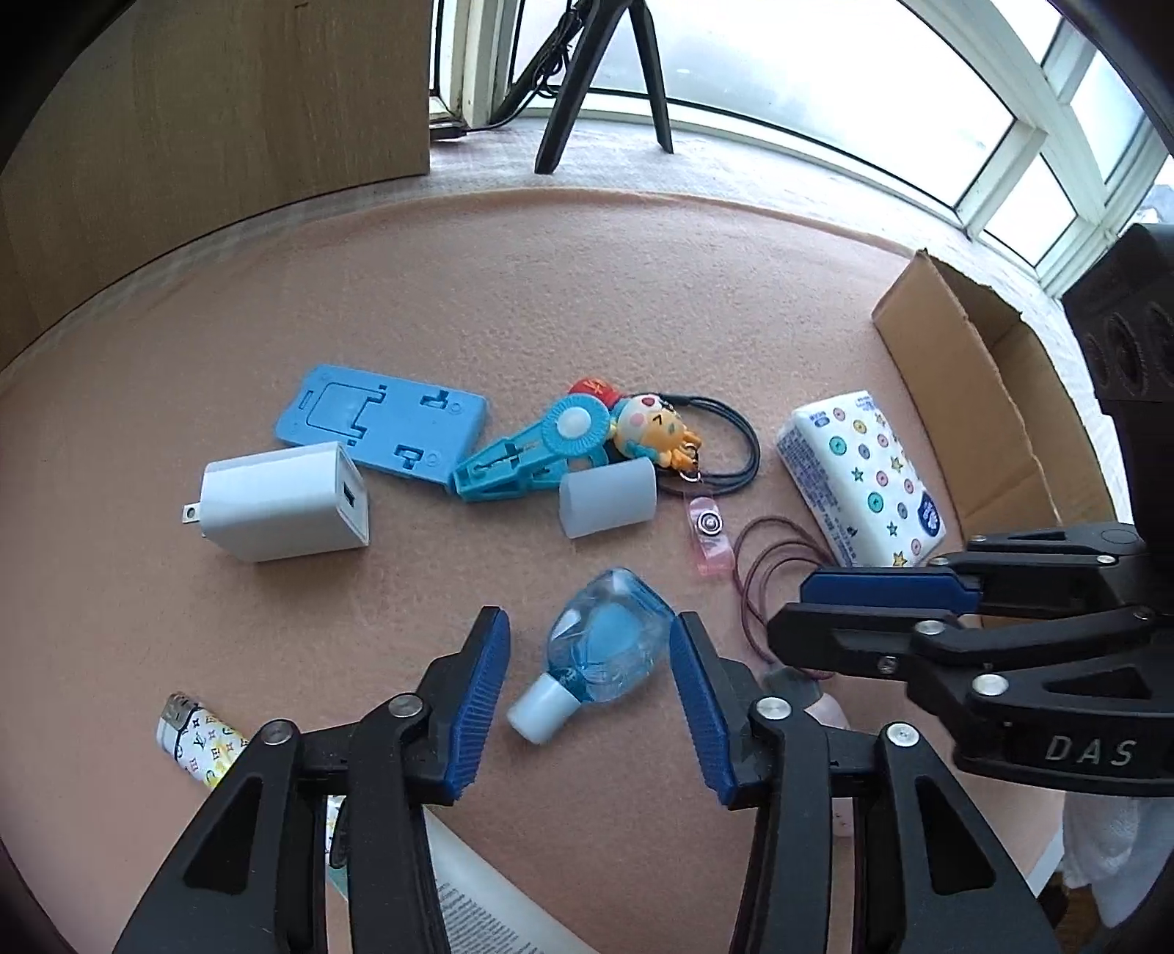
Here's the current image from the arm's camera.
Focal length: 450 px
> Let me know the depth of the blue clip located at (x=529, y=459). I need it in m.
0.121 metres
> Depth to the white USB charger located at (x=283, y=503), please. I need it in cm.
9.1 centimetres
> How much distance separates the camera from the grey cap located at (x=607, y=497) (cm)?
12.4 centimetres
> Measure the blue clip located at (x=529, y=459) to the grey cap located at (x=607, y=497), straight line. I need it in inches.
0.9 inches
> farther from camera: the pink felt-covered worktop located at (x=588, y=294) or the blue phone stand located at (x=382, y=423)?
The pink felt-covered worktop
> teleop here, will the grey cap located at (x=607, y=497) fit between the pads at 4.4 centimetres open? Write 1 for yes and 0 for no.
1
